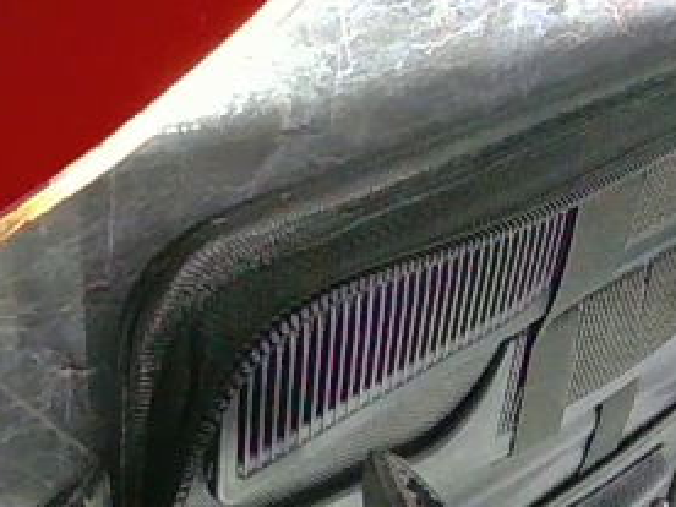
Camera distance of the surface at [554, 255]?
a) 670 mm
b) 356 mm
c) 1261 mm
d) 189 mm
d) 189 mm

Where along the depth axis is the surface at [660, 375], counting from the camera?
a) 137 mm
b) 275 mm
b) 275 mm

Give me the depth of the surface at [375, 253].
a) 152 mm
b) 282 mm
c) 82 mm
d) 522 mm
a) 152 mm

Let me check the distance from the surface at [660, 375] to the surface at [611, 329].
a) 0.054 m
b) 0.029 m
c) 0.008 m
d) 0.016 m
a) 0.054 m

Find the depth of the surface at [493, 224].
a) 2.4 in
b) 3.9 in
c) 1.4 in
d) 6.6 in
d) 6.6 in

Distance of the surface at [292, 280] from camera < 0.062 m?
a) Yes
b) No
b) No

